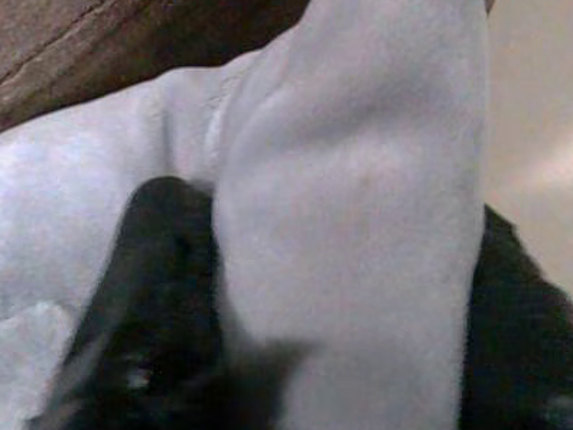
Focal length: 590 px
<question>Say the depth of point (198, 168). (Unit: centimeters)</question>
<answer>Somewhere near 9.8cm.</answer>
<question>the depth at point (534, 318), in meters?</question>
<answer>0.059m from the camera.</answer>
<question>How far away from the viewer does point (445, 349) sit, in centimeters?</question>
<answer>5.9cm, roughly.</answer>
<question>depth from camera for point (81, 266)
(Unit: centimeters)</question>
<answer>Point (81, 266) sits about 9.4cm away.</answer>
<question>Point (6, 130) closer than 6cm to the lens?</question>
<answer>No</answer>
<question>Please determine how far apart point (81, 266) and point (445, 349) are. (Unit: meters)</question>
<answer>roughly 0.060m</answer>
